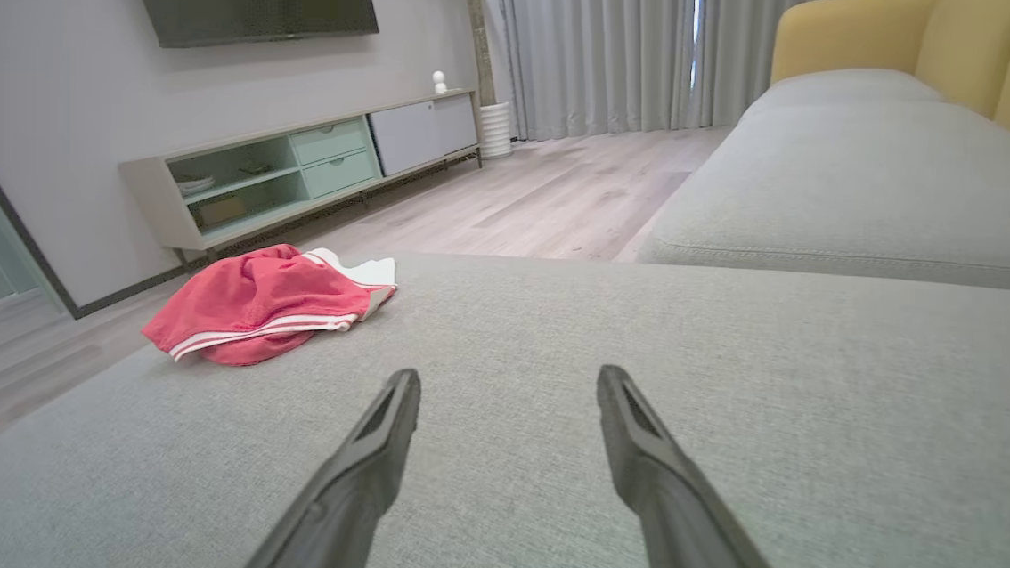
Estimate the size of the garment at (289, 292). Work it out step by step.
Physical size ≈ 24.6 cm
Edge pixels: (153, 342), (378, 260)
Size in the image = √((378 − 153)² + (342 − 260)²) = 239 px
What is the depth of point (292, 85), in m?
2.214
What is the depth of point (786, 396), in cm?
22.4
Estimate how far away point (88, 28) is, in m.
1.532
